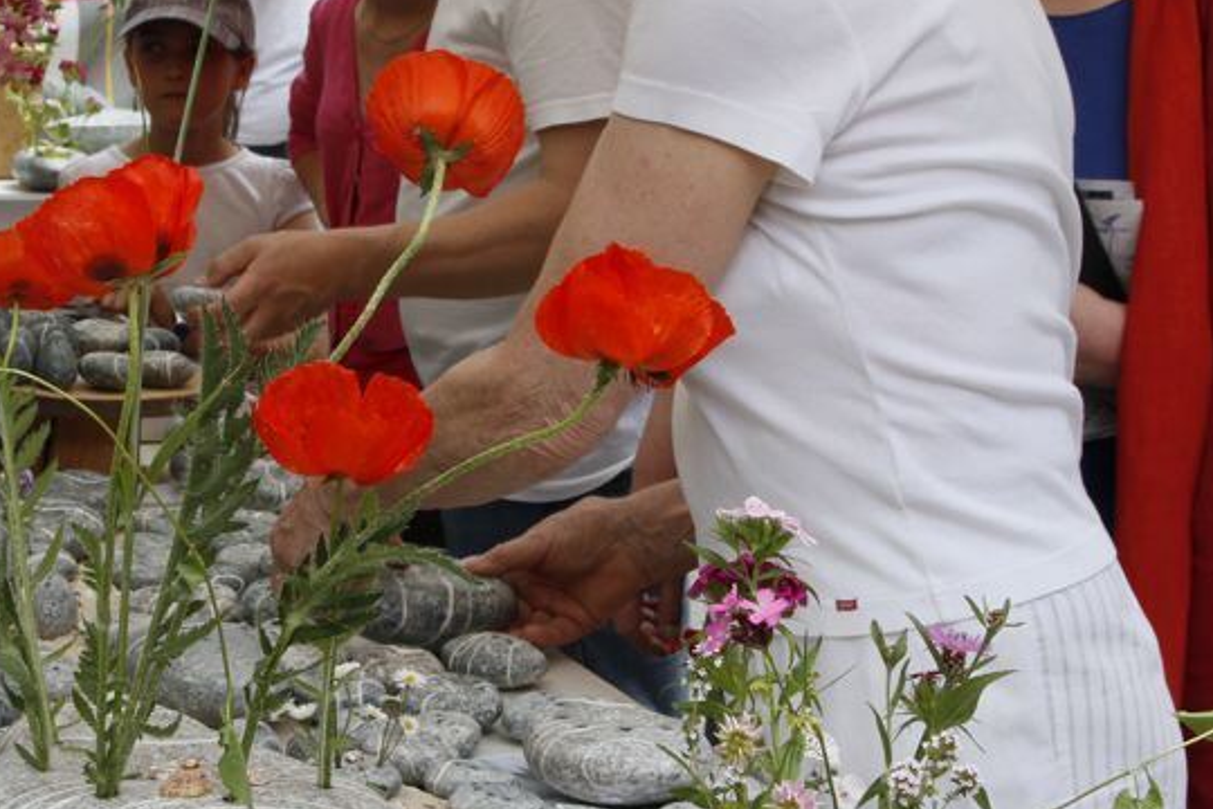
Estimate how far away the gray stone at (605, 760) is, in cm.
156.3
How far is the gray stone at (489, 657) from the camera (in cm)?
185.7
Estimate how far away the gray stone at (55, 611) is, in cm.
184.9
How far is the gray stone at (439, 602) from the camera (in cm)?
193.2
